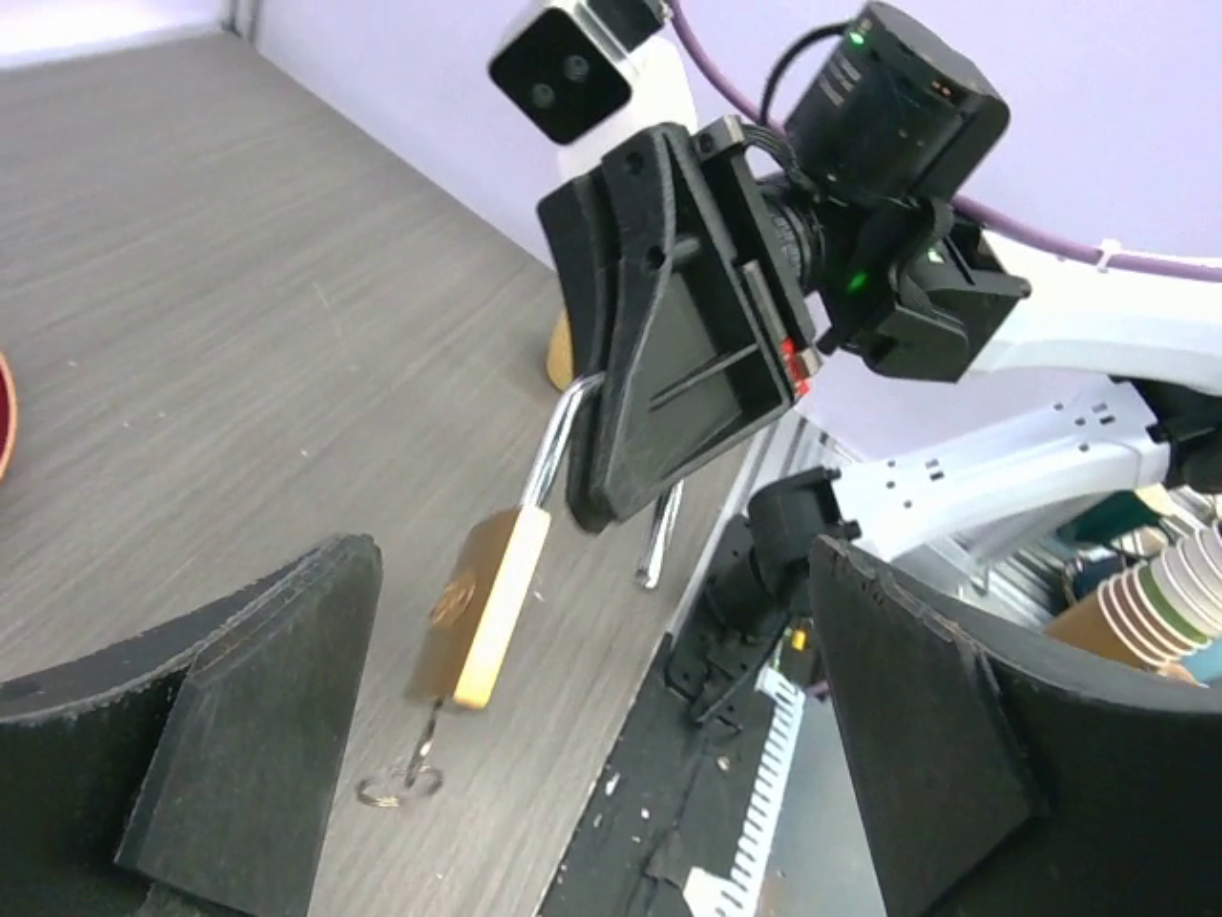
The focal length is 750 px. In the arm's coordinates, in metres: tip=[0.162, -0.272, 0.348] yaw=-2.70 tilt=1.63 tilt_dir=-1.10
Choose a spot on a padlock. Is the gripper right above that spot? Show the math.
Padlock: at (472, 619)
Spot straight below the gripper: (517, 655)
Offset right in the picture ≈ -0.012 m
Offset up in the picture ≈ 0.008 m
Picture right, in the arm's axes = (cos(yaw), sin(yaw)) = (cos(-2.70), sin(-2.70)) = (-0.904, -0.427)
Picture up, in the arm's axes = (-sin(yaw), cos(yaw)) = (0.427, -0.904)
Move = offset right × picture right + offset up × picture up = -0.012 × (-0.904, -0.427) + 0.008 × (0.427, -0.904) = (0.014, -0.002) m
Target = tip + move = (0.162, -0.272) + (0.014, -0.002) = (0.176, -0.274) m
Length of the move = √(0.014² + (-0.002)²) = 0.014 m
Lined up (within 0.02 m)? 0.014 < 0.02, so yes
